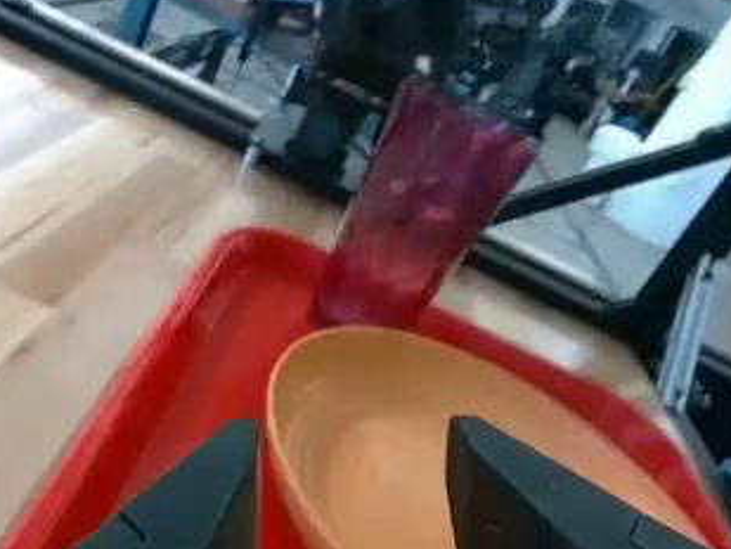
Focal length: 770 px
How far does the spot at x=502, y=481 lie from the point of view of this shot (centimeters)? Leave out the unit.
8.5
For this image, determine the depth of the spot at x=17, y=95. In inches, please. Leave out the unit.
23.7
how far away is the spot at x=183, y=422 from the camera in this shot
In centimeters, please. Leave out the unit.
35.2
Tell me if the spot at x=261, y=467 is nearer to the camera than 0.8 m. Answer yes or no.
yes
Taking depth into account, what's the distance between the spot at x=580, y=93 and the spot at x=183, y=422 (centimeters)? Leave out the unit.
152.4
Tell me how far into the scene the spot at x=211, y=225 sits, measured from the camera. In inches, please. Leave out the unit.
22.2
